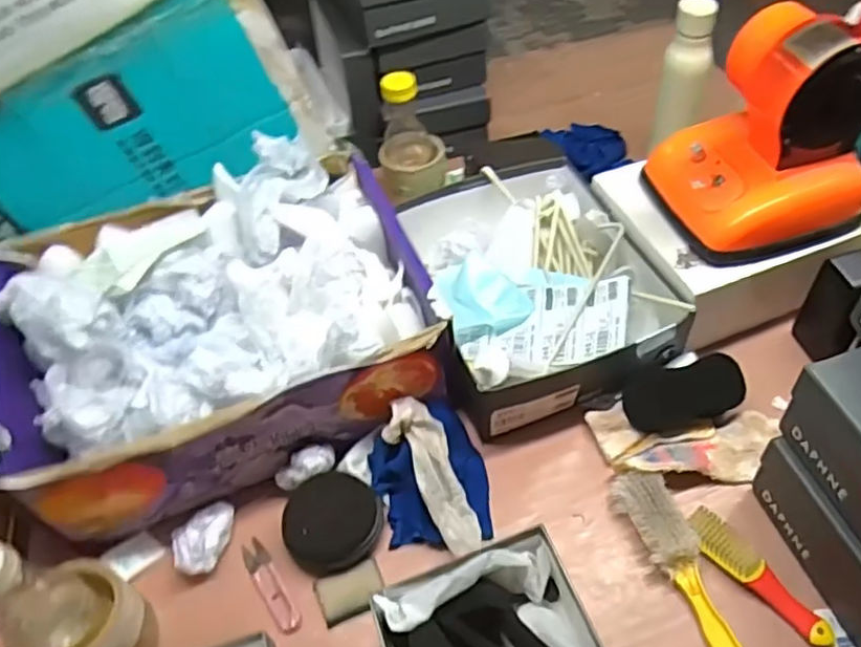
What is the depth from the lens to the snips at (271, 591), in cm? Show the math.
Edge pixels: (248, 543), (293, 632)
Actual size across the view ≈ 9.4 cm
Size in the image = √((293 - 248)² + (632 - 543)²) = 100 px
Focal length ≈ 690 px
Depth = focal length × actual size / size in the image = 690 × 9.4 / 100 = 64.9 cm
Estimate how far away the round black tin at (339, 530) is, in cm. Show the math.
Edge pixels: (331, 470), (331, 576)
Actual size across the view ≈ 10.2 cm
Size in the image = 576 - 470 = 106 px
Depth = focal length × actual size / size in the image = 690 × 10.2 / 106 = 66.4 cm
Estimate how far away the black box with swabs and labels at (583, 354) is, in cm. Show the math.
Edge pixels: (451, 400), (694, 306)
Actual size across the view ≈ 31.0 cm
Size in the image = √((694 - 451)² + (400 - 306)²) = 261 px
Depth = focal length × actual size / size in the image = 690 × 31.0 / 261 = 82.0 cm
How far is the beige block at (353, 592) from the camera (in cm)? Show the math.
Edge pixels: (319, 605), (383, 579)
Actual size across the view ≈ 6.4 cm
Size in the image = √((383 - 319)² + (605 - 579)²) = 69 px
Depth = focal length × actual size / size in the image = 690 × 6.4 / 69 = 64.0 cm
